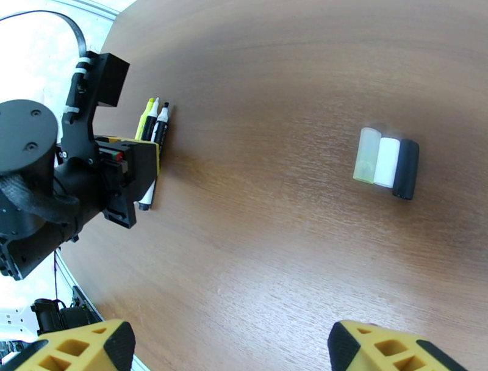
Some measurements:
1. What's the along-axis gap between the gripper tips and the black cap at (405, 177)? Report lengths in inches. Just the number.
2.7
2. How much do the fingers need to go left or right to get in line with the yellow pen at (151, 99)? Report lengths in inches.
left: 4.6
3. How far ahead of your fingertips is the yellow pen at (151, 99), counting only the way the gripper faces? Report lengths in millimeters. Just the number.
276
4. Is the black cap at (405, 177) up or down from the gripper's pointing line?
up
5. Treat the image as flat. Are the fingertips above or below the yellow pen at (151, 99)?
below
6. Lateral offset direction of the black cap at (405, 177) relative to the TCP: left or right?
right
